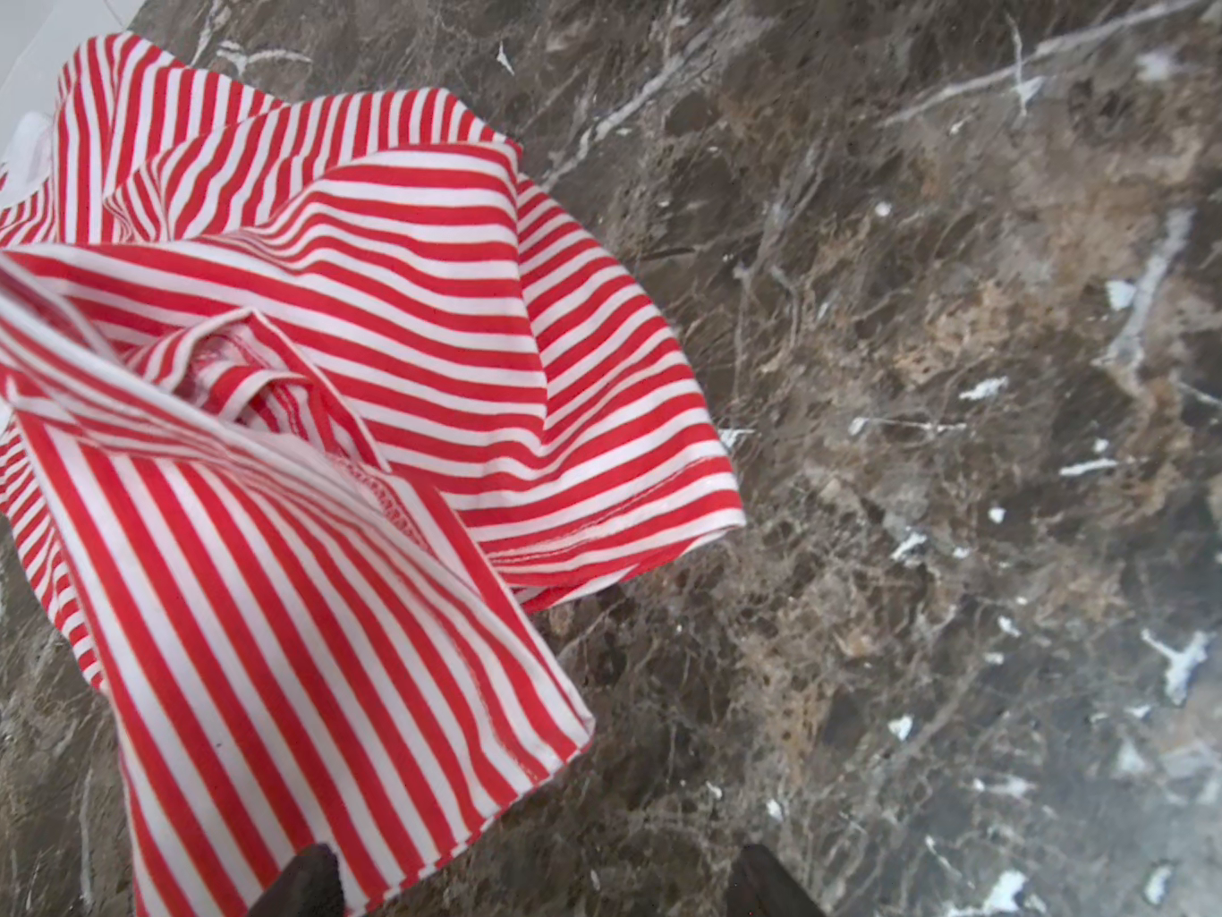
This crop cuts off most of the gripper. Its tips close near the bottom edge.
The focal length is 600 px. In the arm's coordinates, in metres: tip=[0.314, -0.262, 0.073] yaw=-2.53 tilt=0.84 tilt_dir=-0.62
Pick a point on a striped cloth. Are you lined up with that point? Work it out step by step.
Striped cloth: at (346, 426)
Going straight down, the gripper lands at: (616, 833)
Error right in the image: about -0.061 m
Error up in the image: about 0.098 m
Image right, in the arm's axes = (cos(yaw), sin(yaw)) = (cos(-2.53), sin(-2.53)) = (-0.819, -0.574)
Image up, in the arm's axes = (-sin(yaw), cos(yaw)) = (0.574, -0.819)
Move = error right * image right + error up * image up = -0.061 * (-0.819, -0.574) + 0.098 * (0.574, -0.819) = (0.106, -0.045) m
Target = tip + move = (0.314, -0.262) + (0.106, -0.045) = (0.420, -0.307) m
Length of the move = sqrt(0.106^2 + (-0.045)^2) = 0.115 m
Lined up (within 0.02 m)? 0.115 >= 0.02, so no
